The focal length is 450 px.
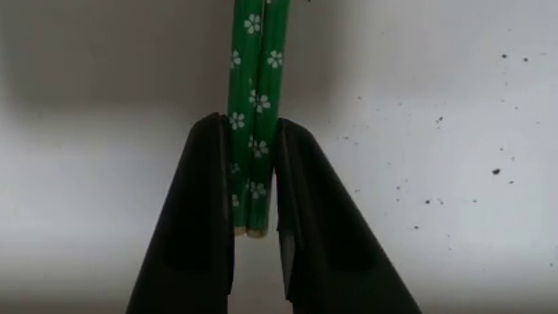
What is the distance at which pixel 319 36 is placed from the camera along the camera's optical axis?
127 mm

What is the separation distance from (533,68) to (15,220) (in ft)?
0.546

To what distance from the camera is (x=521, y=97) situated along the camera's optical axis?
14.8 cm

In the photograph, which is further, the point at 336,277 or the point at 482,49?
the point at 482,49

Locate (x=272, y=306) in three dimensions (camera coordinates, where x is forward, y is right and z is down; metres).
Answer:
(0.163, -0.003, 0.053)

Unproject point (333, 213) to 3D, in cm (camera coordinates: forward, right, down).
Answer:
(9.4, 1.1, 1.1)

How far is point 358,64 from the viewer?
5.22 inches

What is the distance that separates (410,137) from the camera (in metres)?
0.147

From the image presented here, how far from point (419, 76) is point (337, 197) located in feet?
0.193

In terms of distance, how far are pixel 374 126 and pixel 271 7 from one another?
2.13 inches

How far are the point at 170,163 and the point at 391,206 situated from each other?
75mm

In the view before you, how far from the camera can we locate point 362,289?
0.079 meters

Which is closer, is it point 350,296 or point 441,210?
point 350,296

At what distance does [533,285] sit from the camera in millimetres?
185

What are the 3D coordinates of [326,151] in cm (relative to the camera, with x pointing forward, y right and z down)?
(14.5, 1.4, -0.2)

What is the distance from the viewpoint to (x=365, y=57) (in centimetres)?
13.2

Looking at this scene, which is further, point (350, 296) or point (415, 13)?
point (415, 13)

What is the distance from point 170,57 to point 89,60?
0.022 metres

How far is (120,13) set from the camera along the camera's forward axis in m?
0.113

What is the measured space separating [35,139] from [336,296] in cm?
9.6

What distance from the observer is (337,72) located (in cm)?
13.3
